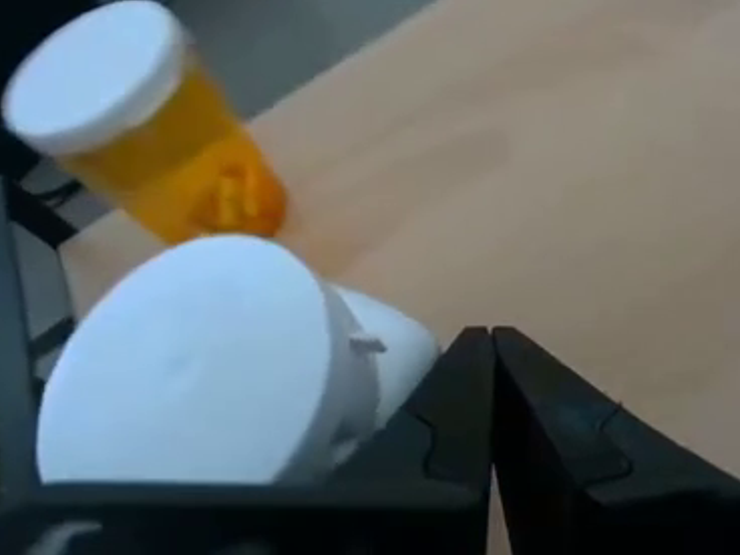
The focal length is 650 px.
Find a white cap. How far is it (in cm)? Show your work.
Position in the image: (97, 77)
Edges: (14, 133), (178, 24)
Size in the image = sqrt((178 - 14)^2 + (133 - 24)^2) = 197 px
Physical size: about 4.4 cm
Distance from the camera = focal length * physical size / size in the image = 650 * 4.4 / 197 = 14.5 cm
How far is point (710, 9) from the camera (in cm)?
19.3
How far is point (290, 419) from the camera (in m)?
0.085
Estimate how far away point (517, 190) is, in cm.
17.8
